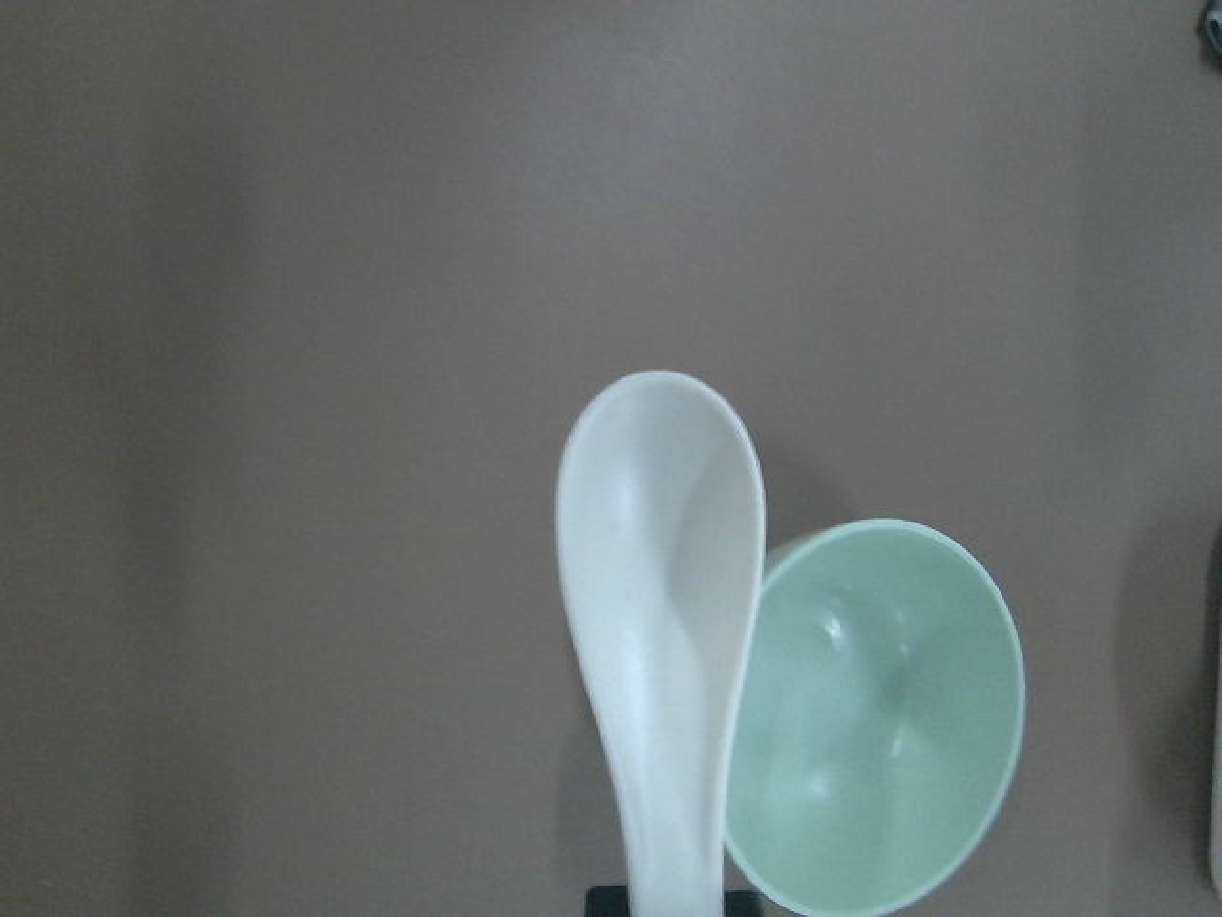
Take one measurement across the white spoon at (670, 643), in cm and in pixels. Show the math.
Physical size ≈ 3.0 cm
Opposite edges: (573, 643), (747, 643)
Size in the image = 747 - 573 = 174 px
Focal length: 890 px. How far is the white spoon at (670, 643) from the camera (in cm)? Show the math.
Depth = focal length · physical size / size in the image = 890 · 3.0 / 174 = 15.3 cm
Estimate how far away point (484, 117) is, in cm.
28.9
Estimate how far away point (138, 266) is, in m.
0.250
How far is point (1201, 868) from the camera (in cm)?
44.3
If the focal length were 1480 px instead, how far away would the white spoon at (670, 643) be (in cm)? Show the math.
Depth = focal length · physical size / size in the image = 1480 · 3.0 / 174 = 25.5 cm
